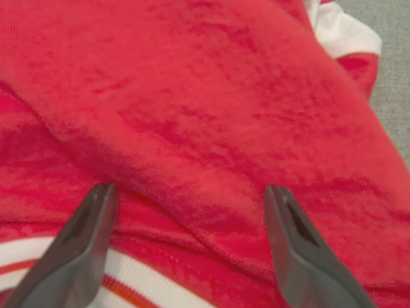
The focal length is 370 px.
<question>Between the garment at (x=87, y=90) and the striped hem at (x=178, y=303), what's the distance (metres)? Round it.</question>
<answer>0.06 m</answer>
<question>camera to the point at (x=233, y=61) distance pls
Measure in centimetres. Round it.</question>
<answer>9 cm</answer>
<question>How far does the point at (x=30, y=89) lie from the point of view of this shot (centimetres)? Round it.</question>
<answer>8 cm</answer>
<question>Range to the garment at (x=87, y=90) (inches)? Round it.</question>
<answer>3 in</answer>
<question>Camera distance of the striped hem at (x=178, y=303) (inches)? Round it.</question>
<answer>4 in</answer>
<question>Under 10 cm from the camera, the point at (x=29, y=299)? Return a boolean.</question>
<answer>true</answer>
